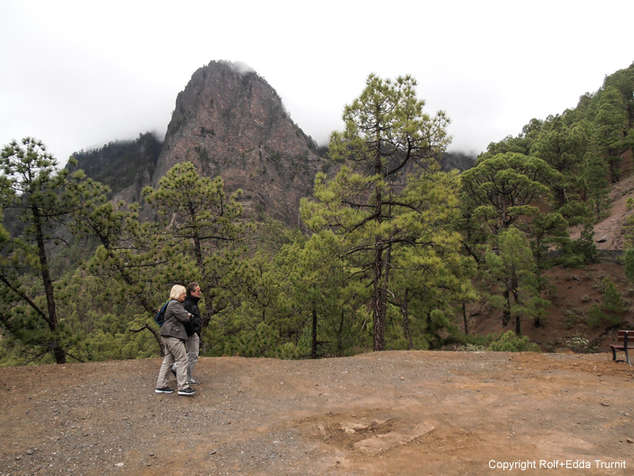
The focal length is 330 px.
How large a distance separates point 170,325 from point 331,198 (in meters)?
5.86

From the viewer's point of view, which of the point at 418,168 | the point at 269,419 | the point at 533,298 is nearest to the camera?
the point at 269,419

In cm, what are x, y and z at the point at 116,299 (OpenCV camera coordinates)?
(-546, 168, 890)

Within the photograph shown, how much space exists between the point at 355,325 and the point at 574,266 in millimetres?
15624

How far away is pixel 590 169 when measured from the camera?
2548 centimetres

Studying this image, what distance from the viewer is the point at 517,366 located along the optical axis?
706 cm

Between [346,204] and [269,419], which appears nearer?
[269,419]

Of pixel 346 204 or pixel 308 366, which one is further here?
pixel 346 204

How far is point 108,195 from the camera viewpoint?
31.9 feet

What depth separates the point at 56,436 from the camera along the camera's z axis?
3.92 metres

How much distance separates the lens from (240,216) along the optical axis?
1220 centimetres

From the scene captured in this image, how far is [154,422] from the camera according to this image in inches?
171

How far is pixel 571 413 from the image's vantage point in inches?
172

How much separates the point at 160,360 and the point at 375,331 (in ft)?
20.5

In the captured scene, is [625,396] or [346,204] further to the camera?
[346,204]

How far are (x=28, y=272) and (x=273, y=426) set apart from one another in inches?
260

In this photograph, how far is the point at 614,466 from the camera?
3.02 m

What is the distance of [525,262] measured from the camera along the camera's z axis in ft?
52.7

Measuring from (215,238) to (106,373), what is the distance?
5787mm

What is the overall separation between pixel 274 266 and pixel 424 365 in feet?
44.4

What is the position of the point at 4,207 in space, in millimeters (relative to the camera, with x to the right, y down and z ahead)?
(-7182, -701, 7488)

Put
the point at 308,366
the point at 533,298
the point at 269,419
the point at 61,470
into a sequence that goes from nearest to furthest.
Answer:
1. the point at 61,470
2. the point at 269,419
3. the point at 308,366
4. the point at 533,298

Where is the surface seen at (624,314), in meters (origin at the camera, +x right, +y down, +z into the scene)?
(15.51, 3.86, 16.47)
